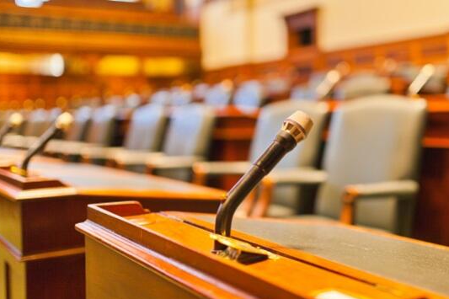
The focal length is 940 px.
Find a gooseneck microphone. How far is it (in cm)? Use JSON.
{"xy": [262, 169], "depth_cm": 144.5}
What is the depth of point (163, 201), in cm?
193.1
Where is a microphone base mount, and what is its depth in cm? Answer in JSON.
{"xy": [239, 250], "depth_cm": 136.3}
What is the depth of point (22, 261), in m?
1.804
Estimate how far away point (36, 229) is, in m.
1.821
